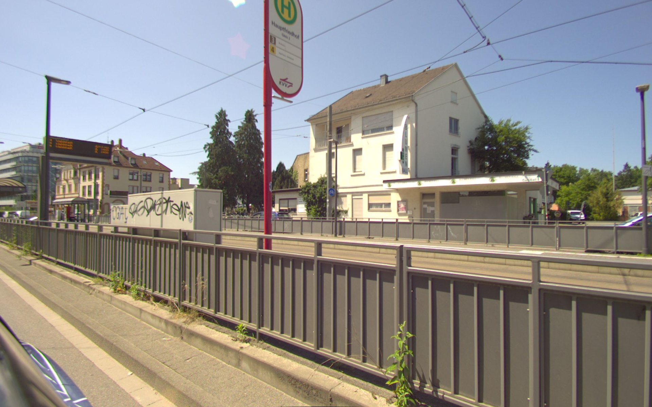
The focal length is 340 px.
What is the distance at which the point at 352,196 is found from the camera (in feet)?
96.6

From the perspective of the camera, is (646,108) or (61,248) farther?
(646,108)

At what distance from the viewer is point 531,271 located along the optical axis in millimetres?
8512

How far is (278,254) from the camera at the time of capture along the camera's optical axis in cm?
1195

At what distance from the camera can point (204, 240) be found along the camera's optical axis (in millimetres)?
3933

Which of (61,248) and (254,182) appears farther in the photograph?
(254,182)

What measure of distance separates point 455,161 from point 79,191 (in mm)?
82313

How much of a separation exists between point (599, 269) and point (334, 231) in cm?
1046

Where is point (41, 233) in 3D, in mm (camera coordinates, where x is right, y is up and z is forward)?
(-7010, -763, 8502)

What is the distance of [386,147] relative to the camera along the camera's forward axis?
90.5 feet

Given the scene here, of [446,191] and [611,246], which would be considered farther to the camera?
[446,191]

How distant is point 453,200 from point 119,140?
7763 cm

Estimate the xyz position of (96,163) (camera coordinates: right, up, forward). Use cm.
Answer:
(-683, 114, 1030)

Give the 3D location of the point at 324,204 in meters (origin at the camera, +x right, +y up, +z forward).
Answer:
(0.35, -0.15, 31.06)

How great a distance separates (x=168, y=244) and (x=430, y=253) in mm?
8520

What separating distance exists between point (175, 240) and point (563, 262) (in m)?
9.10

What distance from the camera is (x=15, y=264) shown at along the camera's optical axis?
8568 mm

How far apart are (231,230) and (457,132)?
3011 centimetres

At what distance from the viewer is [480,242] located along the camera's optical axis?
40.5 feet

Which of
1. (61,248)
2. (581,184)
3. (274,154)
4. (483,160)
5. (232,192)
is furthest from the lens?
(581,184)

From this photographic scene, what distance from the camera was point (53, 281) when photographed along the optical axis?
640cm

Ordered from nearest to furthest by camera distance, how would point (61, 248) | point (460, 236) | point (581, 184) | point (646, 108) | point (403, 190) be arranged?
point (61, 248) < point (646, 108) < point (460, 236) < point (403, 190) < point (581, 184)

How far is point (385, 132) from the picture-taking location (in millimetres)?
27348
